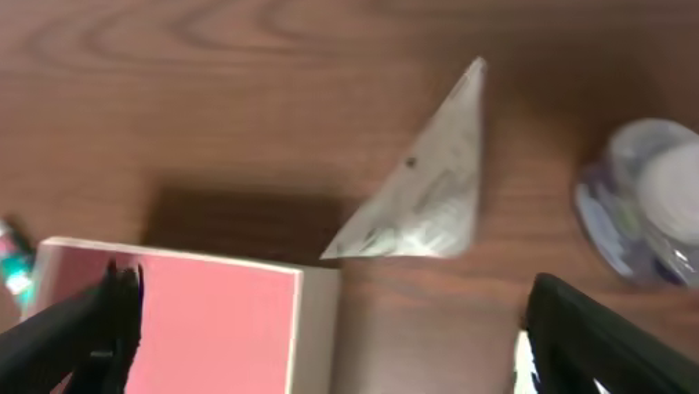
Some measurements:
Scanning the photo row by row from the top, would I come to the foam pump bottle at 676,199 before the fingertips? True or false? true
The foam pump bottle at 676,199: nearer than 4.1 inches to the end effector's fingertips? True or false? false
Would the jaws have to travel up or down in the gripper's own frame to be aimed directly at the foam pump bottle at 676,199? down
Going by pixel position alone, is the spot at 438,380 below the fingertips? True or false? true
